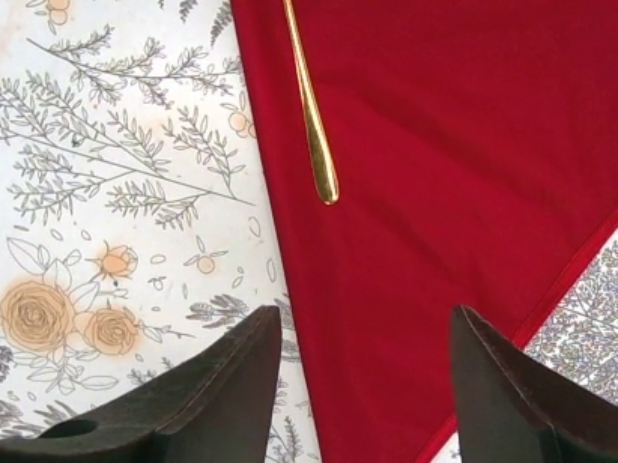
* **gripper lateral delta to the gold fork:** 2.2 cm to the left.
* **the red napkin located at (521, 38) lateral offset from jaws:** 7.6 cm to the right.
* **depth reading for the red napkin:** 29.4 cm.
